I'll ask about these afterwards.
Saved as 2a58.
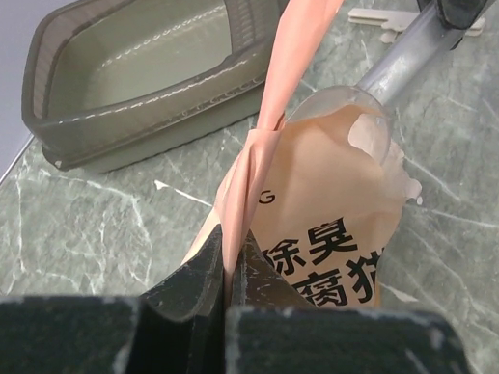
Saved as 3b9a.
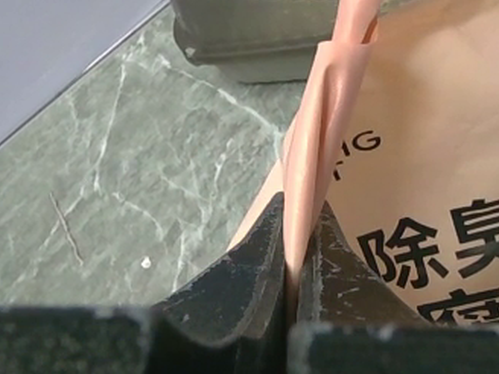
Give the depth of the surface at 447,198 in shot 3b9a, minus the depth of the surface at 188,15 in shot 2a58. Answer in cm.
-40.7 centimetres
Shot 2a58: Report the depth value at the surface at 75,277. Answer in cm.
~45.9 centimetres
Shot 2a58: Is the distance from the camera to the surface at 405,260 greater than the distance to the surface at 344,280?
yep
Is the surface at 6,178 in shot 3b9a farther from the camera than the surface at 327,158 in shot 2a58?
yep
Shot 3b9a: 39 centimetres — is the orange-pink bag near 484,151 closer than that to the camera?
yep
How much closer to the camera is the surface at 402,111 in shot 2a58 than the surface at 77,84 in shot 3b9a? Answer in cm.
28.7 centimetres
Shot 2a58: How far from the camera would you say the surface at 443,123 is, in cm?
~36.4 centimetres
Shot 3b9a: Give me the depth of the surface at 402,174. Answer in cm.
~16.2 centimetres
